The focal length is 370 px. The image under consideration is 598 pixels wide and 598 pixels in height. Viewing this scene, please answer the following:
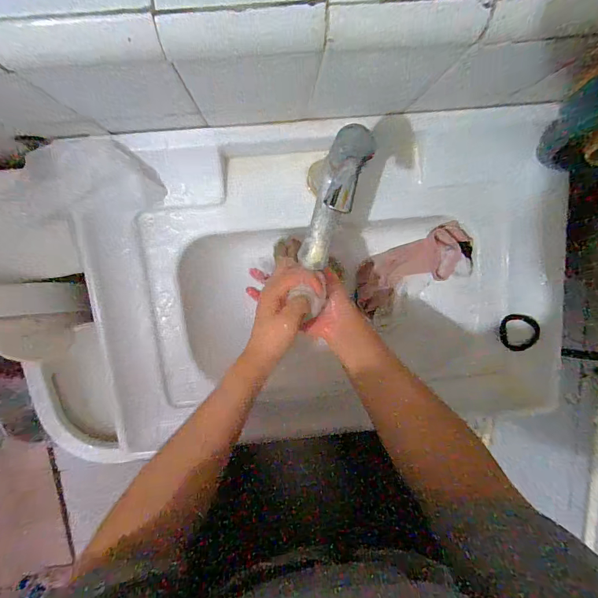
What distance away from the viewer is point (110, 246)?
442 mm

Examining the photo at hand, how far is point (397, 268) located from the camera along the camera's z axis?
55.2 centimetres

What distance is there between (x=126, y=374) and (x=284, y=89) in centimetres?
39.4

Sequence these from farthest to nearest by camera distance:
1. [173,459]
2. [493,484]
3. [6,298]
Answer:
[6,298] > [493,484] > [173,459]

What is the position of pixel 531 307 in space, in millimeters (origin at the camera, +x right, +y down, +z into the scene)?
(313, 11, 500)

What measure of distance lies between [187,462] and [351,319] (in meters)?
0.239

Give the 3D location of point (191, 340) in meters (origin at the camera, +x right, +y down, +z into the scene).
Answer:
(-0.146, 0.057, 0.504)

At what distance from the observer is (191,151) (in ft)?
1.412

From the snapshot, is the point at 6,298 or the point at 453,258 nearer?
the point at 453,258

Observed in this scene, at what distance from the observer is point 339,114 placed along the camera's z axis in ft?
1.393

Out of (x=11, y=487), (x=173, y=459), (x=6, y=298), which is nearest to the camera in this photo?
(x=173, y=459)

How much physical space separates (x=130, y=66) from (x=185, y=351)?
0.330 m

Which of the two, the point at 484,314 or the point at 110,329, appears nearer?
the point at 110,329

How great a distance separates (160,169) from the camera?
0.433m

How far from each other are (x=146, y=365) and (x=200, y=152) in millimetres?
277

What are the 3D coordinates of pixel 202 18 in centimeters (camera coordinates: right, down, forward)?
(-9.3, -27.0, 35.7)

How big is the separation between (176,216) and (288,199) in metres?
0.141

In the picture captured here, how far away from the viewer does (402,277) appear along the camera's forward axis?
1.814 ft

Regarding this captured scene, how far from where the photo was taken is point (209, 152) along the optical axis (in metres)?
0.434

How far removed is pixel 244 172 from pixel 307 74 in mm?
127

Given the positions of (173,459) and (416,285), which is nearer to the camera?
(173,459)

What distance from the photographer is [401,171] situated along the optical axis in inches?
18.22

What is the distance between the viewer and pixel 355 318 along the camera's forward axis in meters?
0.456
